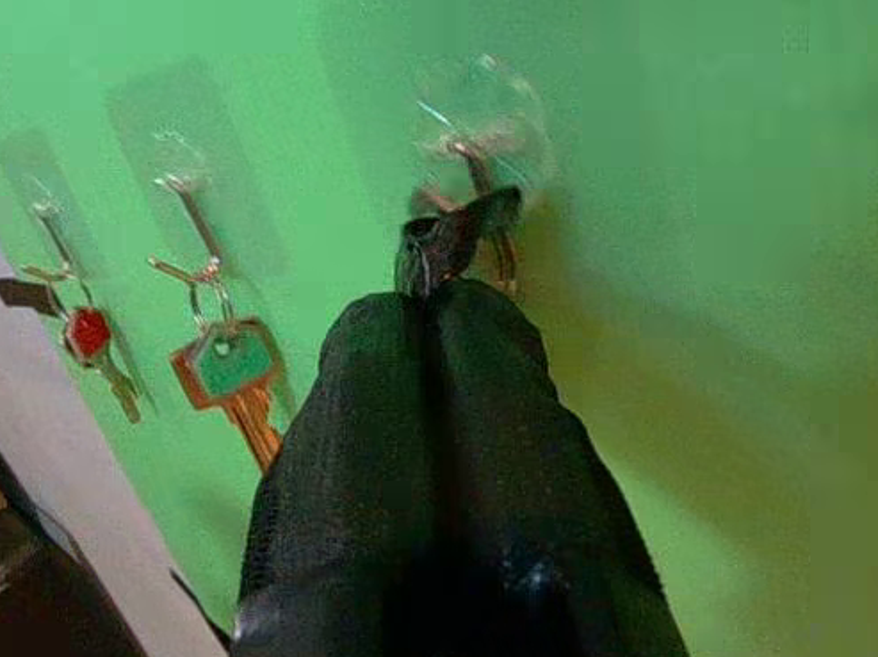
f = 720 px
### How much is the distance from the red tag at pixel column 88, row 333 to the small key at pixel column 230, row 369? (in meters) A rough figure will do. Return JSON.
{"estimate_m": 0.09}

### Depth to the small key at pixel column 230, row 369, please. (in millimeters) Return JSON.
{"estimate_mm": 175}

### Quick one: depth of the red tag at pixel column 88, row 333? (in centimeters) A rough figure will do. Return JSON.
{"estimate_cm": 25}

